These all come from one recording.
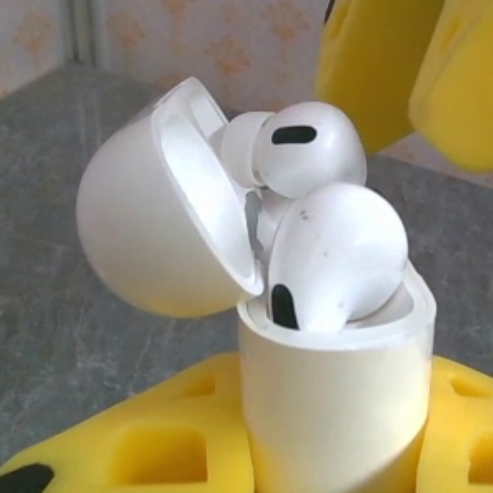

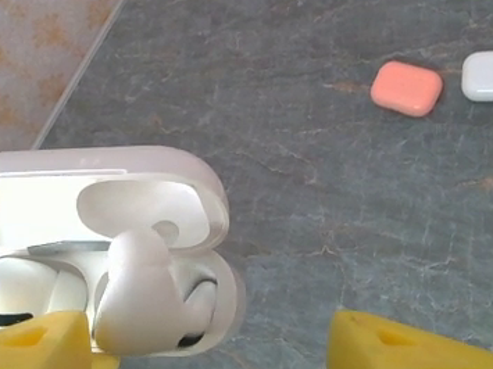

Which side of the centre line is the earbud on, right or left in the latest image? Left
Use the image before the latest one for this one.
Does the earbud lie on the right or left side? Right
